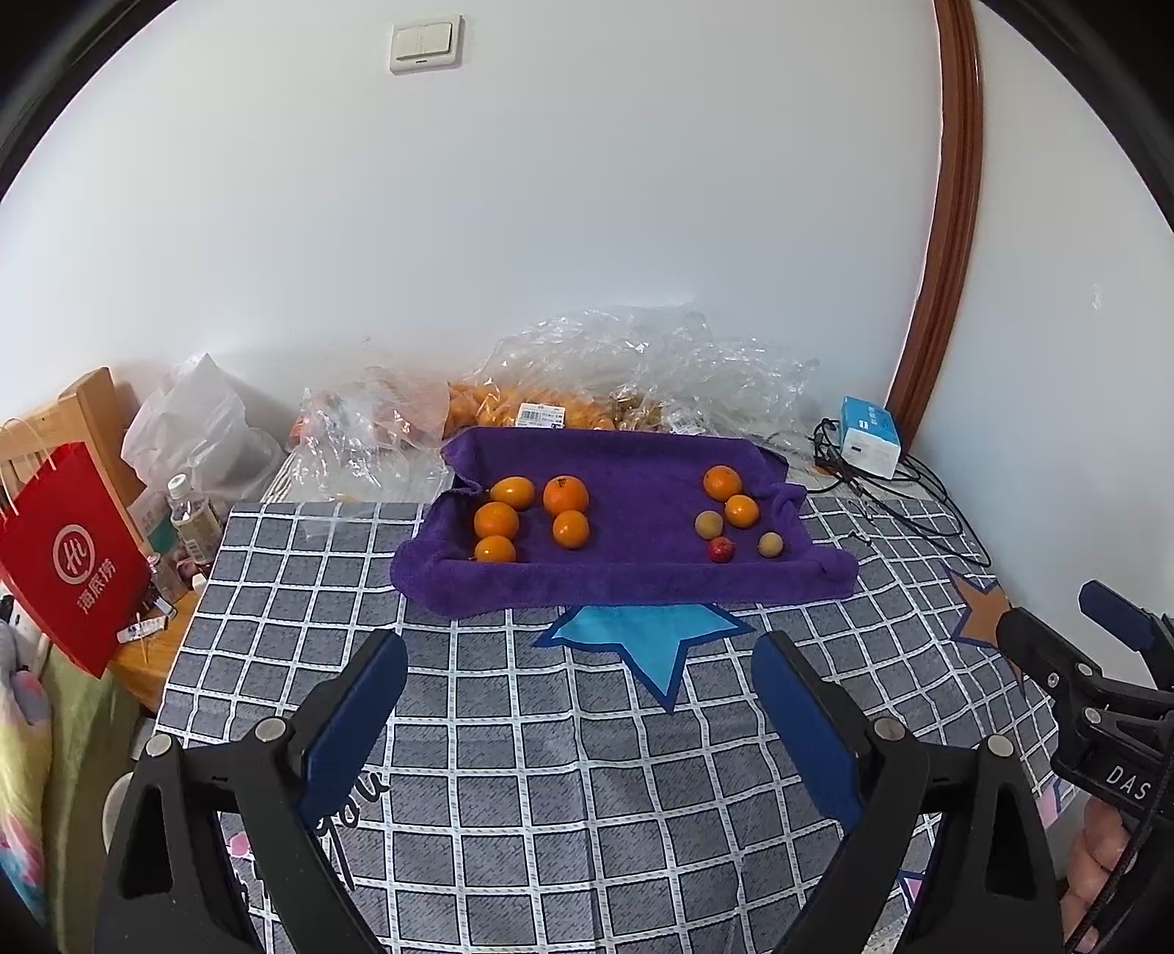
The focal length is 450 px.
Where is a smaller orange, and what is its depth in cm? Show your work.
Position in the image: (495, 518)
Edge pixels: (474, 519), (519, 520)
Apparent size = √((519 − 474)² + (520 − 519)²) = 45 px
Real size ≈ 3.9 cm
Distance = focal length × real size ÷ apparent size = 450 × 3.9 ÷ 45 = 39.0 cm
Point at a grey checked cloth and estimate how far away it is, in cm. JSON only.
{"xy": [532, 803], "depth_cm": 22.8}
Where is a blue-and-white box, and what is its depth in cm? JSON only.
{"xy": [870, 445], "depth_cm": 53.4}
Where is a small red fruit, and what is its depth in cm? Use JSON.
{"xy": [719, 548], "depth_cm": 38.9}
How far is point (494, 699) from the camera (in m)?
0.283
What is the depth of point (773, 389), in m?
0.560
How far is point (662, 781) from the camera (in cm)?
24.5
